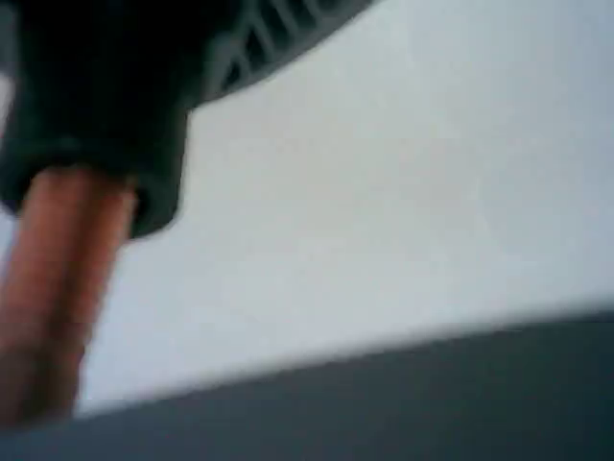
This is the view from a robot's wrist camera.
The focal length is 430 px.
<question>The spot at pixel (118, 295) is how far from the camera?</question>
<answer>Approx. 0.279m.</answer>
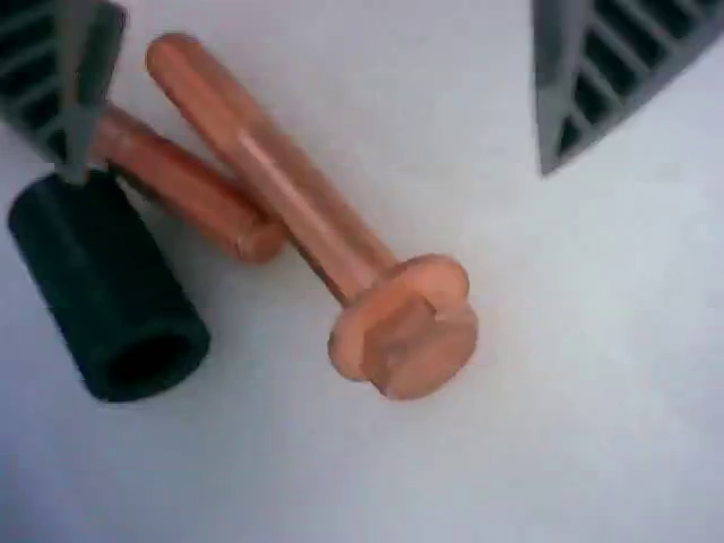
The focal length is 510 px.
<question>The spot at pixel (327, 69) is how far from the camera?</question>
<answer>Approx. 0.155m.</answer>
